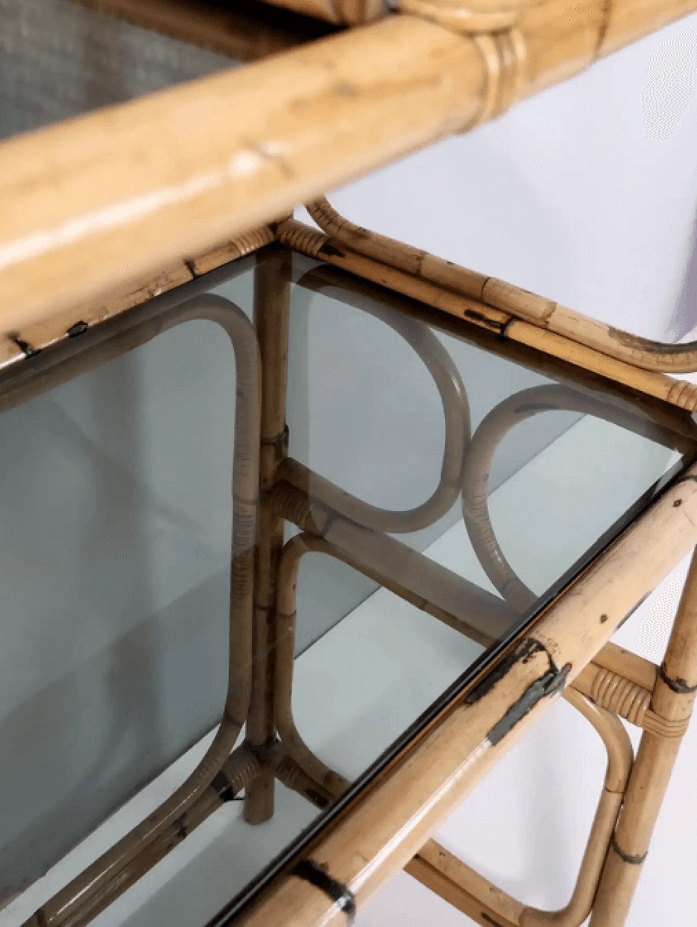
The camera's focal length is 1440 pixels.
What's the camera depth reading for the bamboo leg at (268,520)? Reply in plain English.
The camera sees the bamboo leg at (268,520) at a depth of 98.5 centimeters.
Seen from the camera, which is farther off, pixel (168,16) or the curved rattan loop at (451,443)? Reply in plain English.
Measured from the camera, the farther of pixel (168,16) and the curved rattan loop at (451,443) is the curved rattan loop at (451,443).
How far from the camera would you say pixel (260,347) is? Reply in plain English.
The photo places pixel (260,347) at a depth of 109.8 centimeters.
does pixel (542,400) sit further than 60 centimeters away from the lens
Return a boolean.
True
dist the curved rattan loop at (451,443) to pixel (259,269)? Reply in plain English.
Going straight from the curved rattan loop at (451,443) to pixel (259,269) covers 22.2 centimeters.
How far would I have to move to get from pixel (542,400) to the bamboo leg at (268,520) in a straight line? Reply in plain English.
Straight-line distance, pixel (542,400) to the bamboo leg at (268,520): 23.5 centimeters.
